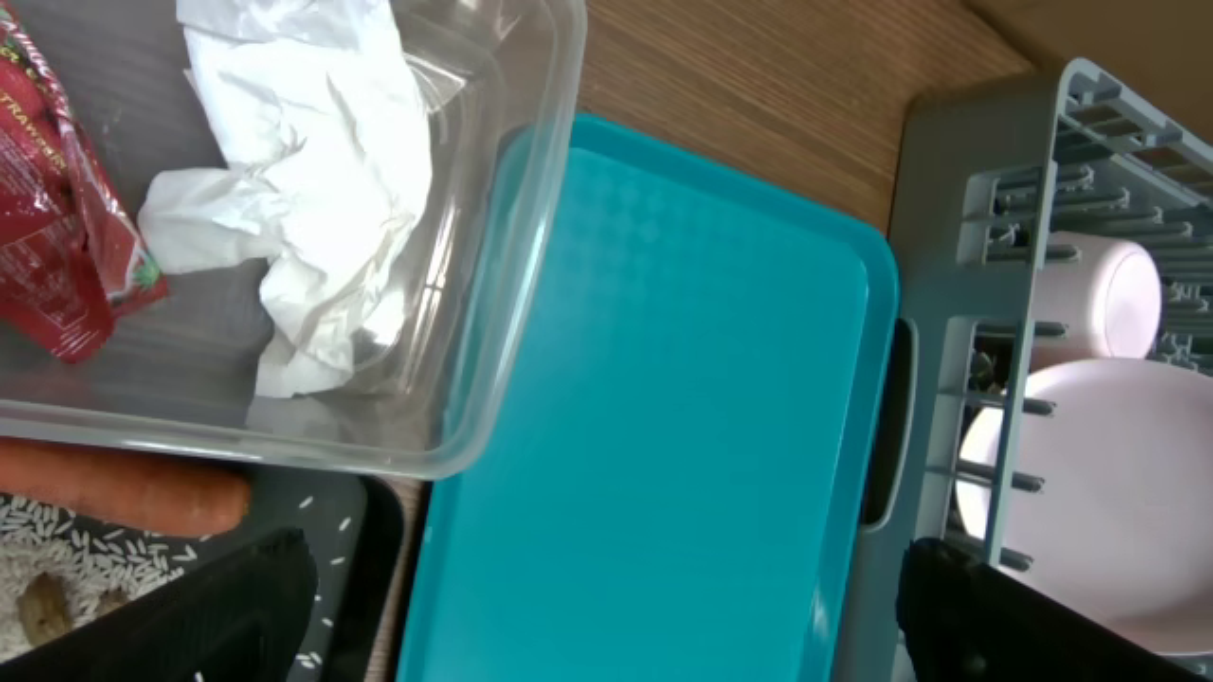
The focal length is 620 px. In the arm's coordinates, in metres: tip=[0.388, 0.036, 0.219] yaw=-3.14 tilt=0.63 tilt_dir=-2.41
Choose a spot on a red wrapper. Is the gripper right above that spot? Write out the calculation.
Red wrapper: pixel (82, 277)
Spot straight below the gripper: (382, 389)
Gap right in the image ~ -0.105 m
Gap up in the image ~ 0.048 m
Image right, in the arm's axes = (cos(yaw), sin(yaw)) = (cos(-3.14), sin(-3.14)) = (-1.000, -0.002)
Image up, in the arm's axes = (-sin(yaw), cos(yaw)) = (0.002, -1.000)
Move = gap right * image right + gap up * image up = -0.105 * (-1.000, -0.002) + 0.048 * (0.002, -1.000) = (0.105, -0.048) m
New position = tip + move = (0.388, 0.036) + (0.105, -0.048) = (0.493, -0.012) m
Length of the move = sqrt(0.105**2 + (-0.048)**2) = 0.115 m
Lined up (within 0.02 m)? 0.115 >= 0.02, so no
